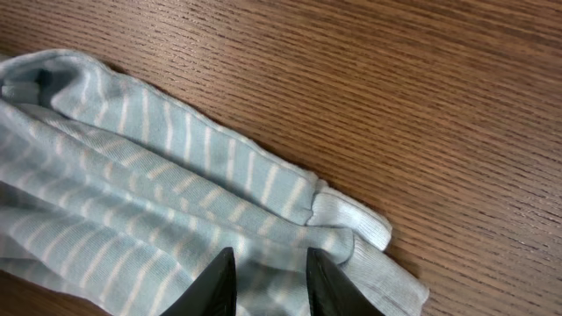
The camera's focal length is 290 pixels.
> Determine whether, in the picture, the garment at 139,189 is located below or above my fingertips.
above
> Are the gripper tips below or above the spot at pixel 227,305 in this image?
above
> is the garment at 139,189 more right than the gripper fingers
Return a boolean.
false
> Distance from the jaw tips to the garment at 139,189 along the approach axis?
25 millimeters
